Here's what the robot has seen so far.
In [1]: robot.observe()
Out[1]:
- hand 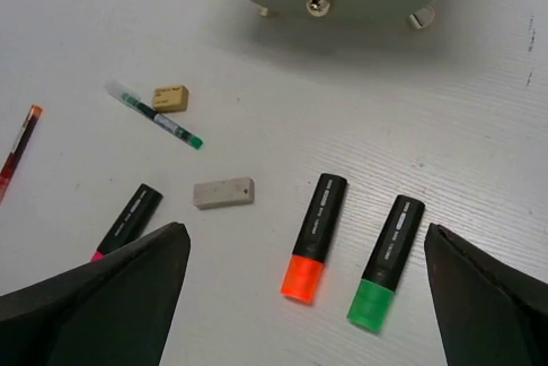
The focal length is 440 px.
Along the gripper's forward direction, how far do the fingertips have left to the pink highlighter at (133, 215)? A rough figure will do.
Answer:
15 cm.
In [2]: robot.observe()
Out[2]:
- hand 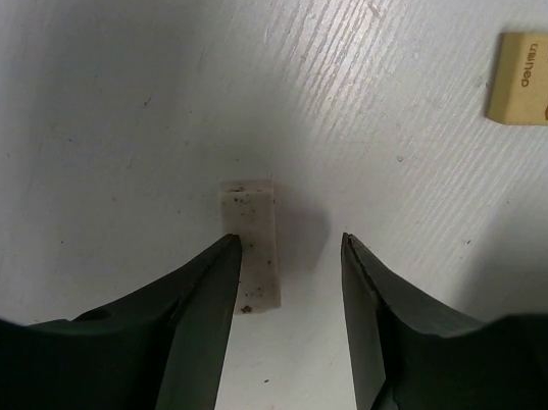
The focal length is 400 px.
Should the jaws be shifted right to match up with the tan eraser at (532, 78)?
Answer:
Yes.
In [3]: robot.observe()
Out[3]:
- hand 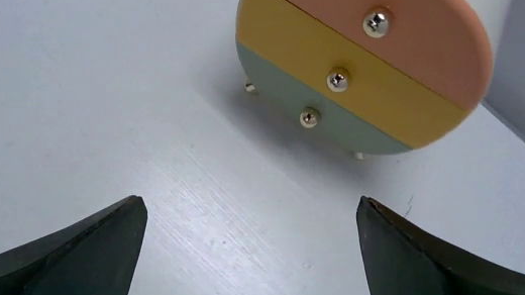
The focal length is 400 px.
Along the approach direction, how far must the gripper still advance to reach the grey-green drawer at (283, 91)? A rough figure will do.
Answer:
25 cm.
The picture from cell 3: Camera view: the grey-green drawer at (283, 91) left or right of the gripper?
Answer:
Right.
